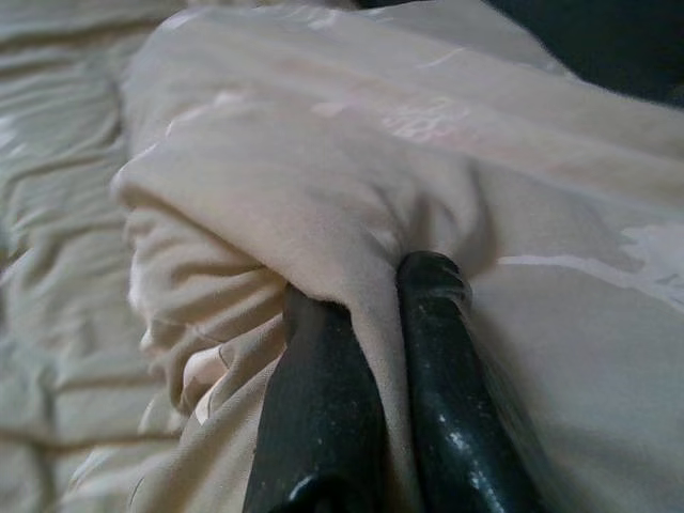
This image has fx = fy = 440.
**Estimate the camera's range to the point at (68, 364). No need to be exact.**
The camera is 12 inches from the point at (68, 364).

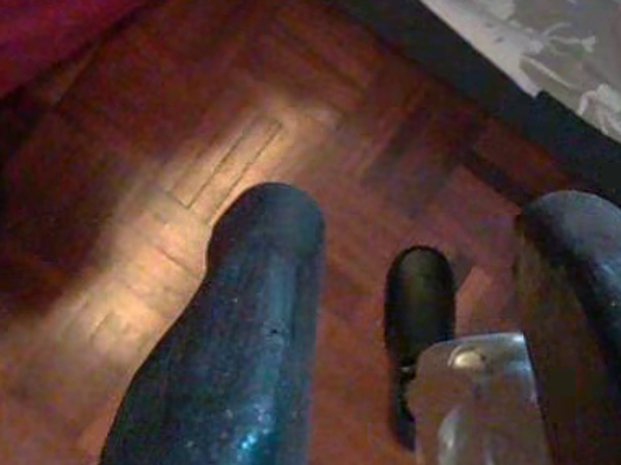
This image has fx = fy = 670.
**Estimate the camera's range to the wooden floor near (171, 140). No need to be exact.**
The camera is 27 inches from the wooden floor near (171, 140).

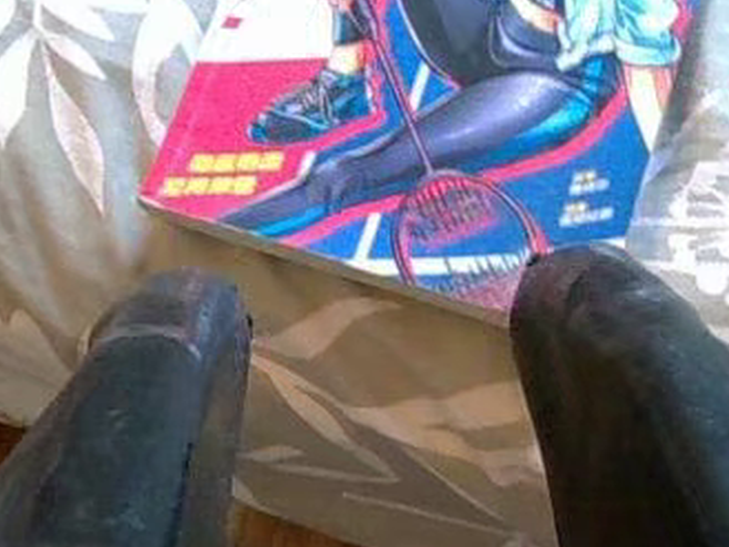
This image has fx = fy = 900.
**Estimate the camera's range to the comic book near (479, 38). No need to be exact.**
The camera is 11 inches from the comic book near (479, 38).

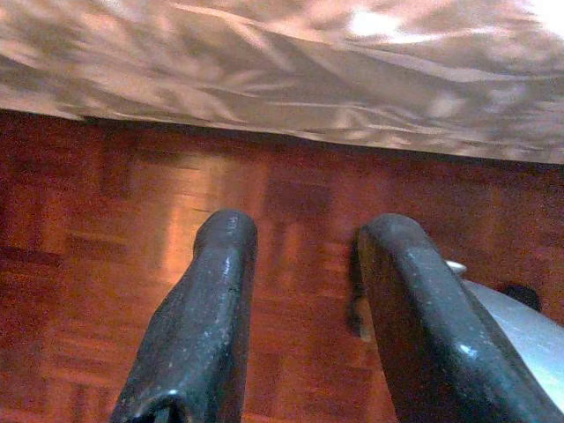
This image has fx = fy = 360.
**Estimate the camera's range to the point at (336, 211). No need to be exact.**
The camera is 26 inches from the point at (336, 211).

